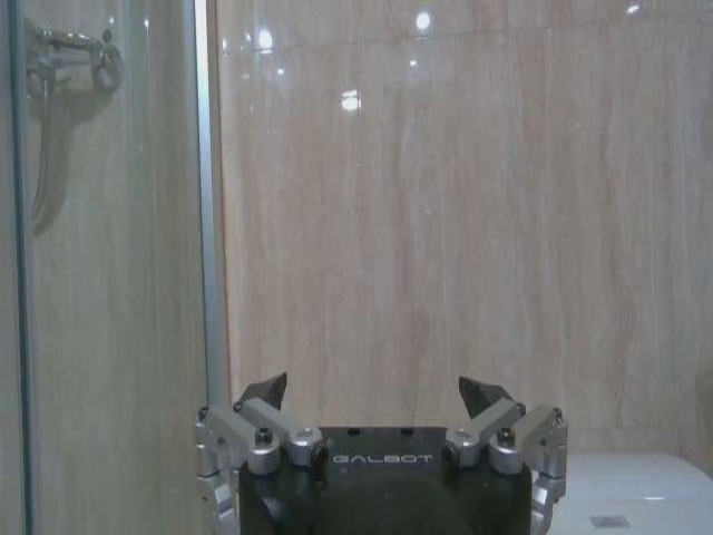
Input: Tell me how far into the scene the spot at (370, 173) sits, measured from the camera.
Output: 71.1 cm
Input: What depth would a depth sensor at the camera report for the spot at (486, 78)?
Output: 70.3 cm
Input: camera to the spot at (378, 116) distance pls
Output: 71.3 cm
